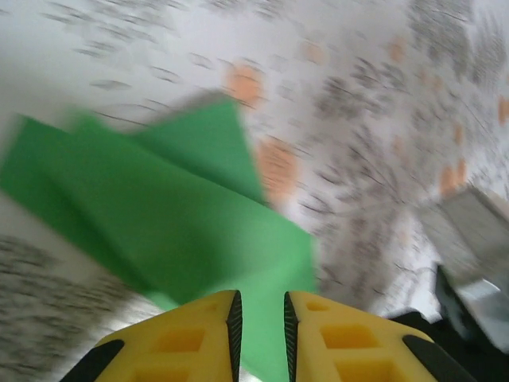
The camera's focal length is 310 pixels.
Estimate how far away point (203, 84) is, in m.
0.113
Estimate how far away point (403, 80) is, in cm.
21.8
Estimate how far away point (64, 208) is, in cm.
8.6
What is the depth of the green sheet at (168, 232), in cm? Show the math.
Real size ~ 5.3 cm
Opposite edges: (131, 285), (220, 160)
Size in pixels = sqrt((220 - 131)**2 + (285 - 160)**2) = 153 px
Depth = focal length * real size / size in pixels = 310 * 5.3 / 153 = 10.7 cm
